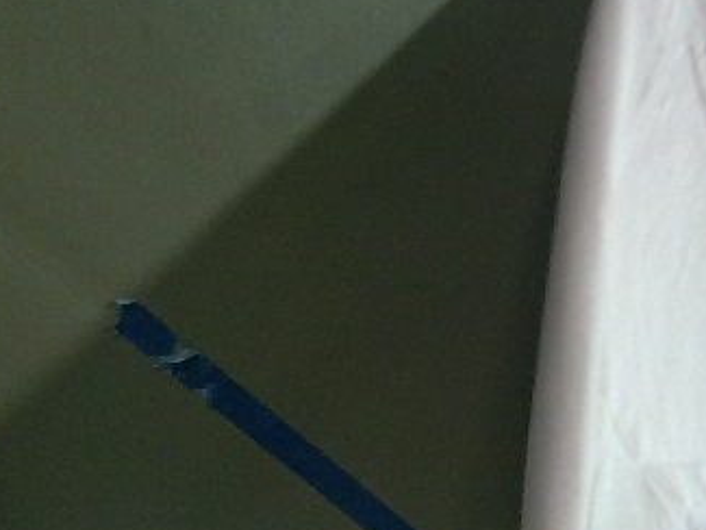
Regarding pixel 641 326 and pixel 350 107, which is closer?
pixel 350 107

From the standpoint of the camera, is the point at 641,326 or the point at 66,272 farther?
the point at 641,326

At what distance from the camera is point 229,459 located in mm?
294

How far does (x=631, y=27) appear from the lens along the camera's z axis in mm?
297

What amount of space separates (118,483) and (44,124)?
0.10 metres

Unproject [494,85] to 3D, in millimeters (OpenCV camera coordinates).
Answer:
(41, -52, 294)

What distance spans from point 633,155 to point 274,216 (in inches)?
4.30

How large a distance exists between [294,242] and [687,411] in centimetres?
13.9

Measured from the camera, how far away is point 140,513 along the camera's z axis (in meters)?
0.29

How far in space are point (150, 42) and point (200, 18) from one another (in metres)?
0.01

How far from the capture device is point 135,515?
0.29m

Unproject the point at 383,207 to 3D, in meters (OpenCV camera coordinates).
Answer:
(0.009, -0.017, 0.292)

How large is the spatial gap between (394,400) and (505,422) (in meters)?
0.04

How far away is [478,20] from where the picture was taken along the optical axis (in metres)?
0.29

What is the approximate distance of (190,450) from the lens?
0.955 feet

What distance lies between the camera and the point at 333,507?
302 mm

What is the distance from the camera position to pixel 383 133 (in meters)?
0.29

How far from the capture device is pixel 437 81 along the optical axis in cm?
29.1

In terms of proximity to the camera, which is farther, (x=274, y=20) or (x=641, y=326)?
(x=641, y=326)

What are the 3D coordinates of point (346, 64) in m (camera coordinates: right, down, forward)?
(-0.002, -0.056, 0.285)

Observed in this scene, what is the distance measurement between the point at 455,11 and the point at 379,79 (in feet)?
0.10
